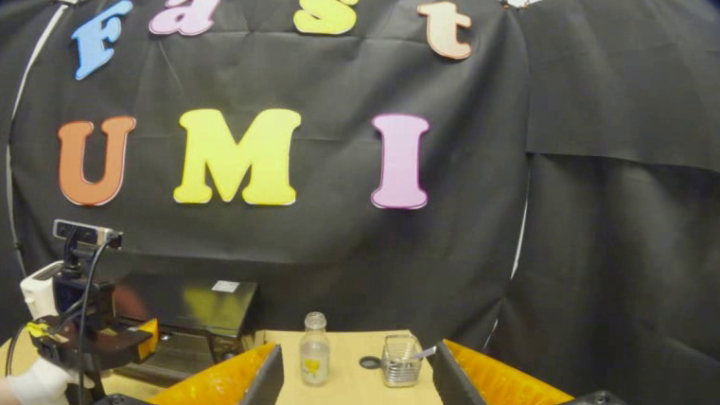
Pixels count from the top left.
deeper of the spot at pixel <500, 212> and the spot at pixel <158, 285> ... the spot at pixel <500, 212>
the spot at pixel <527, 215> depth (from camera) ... 90.9cm
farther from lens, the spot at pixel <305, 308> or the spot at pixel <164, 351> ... the spot at pixel <305, 308>
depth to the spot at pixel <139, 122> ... 66.2cm
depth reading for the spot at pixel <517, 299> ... 89.2cm
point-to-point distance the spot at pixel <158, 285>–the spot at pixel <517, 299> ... 106.7cm
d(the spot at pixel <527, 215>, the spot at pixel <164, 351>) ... 108.4cm
